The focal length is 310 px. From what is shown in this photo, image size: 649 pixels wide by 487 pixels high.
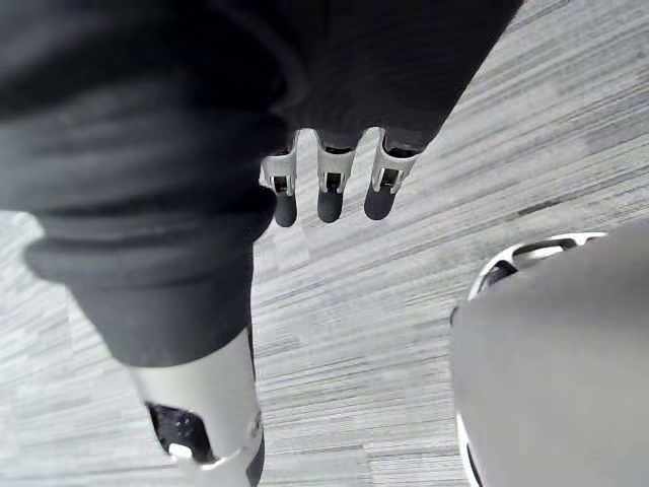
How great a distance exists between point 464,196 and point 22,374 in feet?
5.646

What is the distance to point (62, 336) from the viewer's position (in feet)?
3.649

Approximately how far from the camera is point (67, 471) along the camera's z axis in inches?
40.08

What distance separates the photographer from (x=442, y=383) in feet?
1.687

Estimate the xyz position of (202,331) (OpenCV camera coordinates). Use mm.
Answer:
(-22, 15, 61)

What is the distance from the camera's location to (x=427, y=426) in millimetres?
519

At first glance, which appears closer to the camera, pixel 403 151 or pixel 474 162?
pixel 403 151

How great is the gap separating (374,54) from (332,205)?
5.21 inches

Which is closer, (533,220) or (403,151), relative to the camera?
(403,151)

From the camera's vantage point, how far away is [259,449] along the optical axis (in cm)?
8.2

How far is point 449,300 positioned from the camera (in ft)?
1.705

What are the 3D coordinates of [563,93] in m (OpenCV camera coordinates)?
(0.382, -0.253, 0.469)

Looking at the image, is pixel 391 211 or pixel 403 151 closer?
pixel 403 151

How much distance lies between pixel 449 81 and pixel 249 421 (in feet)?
0.320

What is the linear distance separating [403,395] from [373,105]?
55.9 centimetres

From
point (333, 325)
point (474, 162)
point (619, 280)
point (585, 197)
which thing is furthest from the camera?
point (333, 325)

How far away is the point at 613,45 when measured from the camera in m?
0.443

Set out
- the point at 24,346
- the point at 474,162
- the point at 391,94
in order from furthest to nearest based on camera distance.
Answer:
the point at 24,346 → the point at 474,162 → the point at 391,94

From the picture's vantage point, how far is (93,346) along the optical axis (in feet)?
3.304

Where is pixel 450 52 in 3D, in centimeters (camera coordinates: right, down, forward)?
(3.0, -4.6, 6.8)

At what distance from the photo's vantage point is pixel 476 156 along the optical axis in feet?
1.702

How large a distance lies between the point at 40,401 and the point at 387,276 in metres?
1.407

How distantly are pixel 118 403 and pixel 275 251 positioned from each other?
2.317ft
